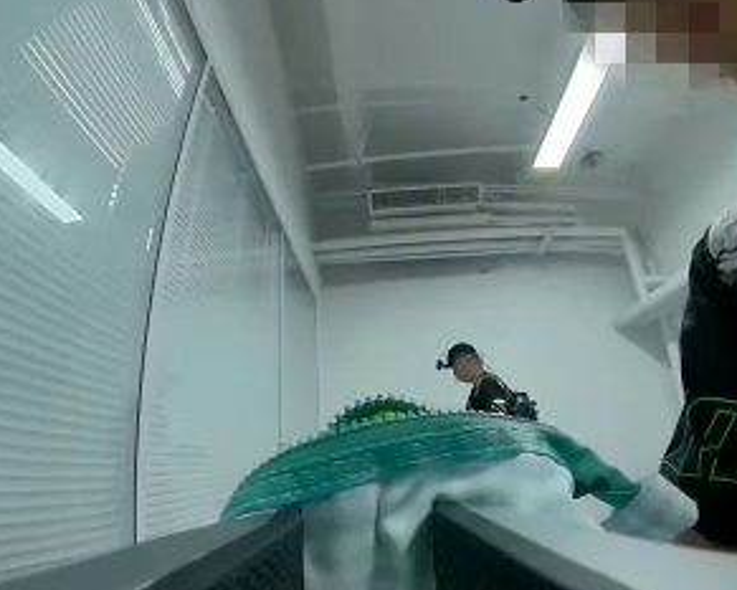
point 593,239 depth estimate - 309 centimeters
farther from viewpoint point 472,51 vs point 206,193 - point 472,51
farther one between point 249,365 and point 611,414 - point 611,414
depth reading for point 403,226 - 307 centimeters
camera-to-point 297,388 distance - 216 centimeters
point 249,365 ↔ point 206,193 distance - 65 centimeters
